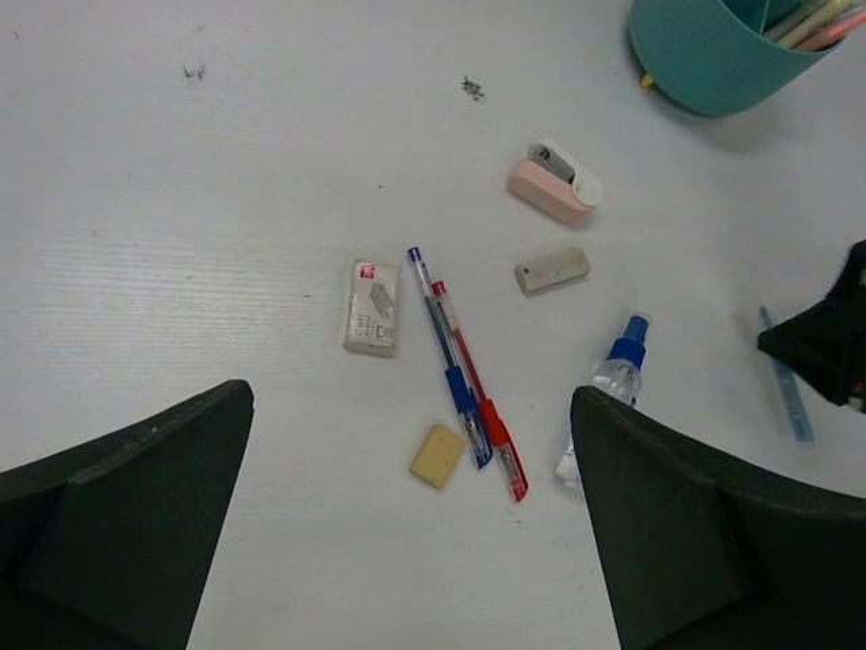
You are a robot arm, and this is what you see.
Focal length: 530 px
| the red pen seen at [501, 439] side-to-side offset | 5.2 centimetres right |
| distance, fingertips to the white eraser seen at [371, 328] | 17.6 centimetres |
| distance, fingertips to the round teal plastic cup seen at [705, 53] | 39.9 centimetres |
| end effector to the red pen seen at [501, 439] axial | 7.9 centimetres |
